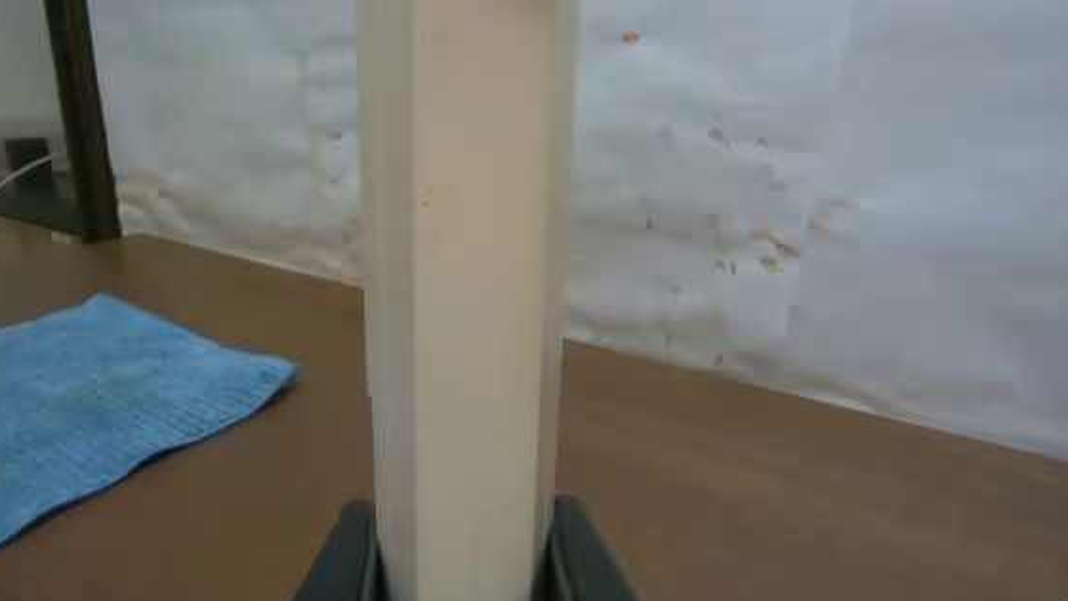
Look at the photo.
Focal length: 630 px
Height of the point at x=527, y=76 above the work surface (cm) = 23.3
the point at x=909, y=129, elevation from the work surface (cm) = 19.0
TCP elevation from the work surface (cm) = 16.8
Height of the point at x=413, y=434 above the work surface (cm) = 19.6
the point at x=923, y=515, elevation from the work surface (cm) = 0.0
